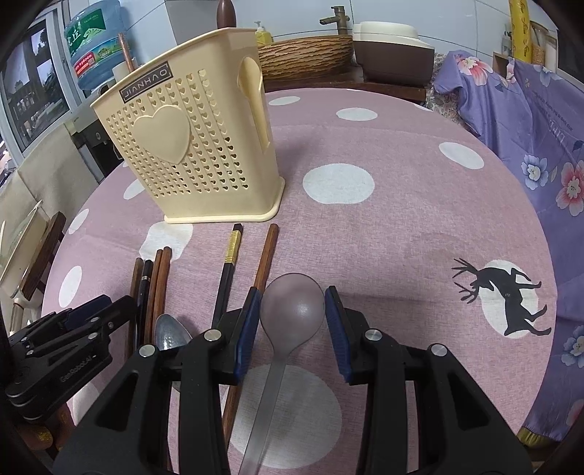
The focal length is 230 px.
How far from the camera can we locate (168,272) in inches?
6.96

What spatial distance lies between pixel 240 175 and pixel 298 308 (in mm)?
106

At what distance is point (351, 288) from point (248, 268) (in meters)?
0.08

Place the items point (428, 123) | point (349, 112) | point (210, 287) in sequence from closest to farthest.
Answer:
1. point (210, 287)
2. point (428, 123)
3. point (349, 112)

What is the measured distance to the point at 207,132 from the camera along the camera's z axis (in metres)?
0.13

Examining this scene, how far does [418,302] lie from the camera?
12.7cm

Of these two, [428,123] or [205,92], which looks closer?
[205,92]

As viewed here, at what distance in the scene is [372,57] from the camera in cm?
41.7

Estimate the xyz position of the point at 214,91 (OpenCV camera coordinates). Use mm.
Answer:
(-47, -86, 108)

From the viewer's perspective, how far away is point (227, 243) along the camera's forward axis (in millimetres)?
188

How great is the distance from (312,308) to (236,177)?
0.11 metres

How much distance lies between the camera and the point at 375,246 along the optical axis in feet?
0.53

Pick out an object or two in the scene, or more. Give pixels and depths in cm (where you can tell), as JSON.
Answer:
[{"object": "purple floral cloth", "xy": [529, 139]}, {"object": "pink cloth", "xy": [402, 227], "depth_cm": 16.8}, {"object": "grey ladle-like spoon", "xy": [292, 307], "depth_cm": 11.4}]

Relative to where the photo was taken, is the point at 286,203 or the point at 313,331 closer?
the point at 313,331

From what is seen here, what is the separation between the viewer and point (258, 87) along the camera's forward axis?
0.14 m

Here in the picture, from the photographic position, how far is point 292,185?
223 mm

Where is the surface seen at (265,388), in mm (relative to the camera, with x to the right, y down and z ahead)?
(-16, 90, 110)
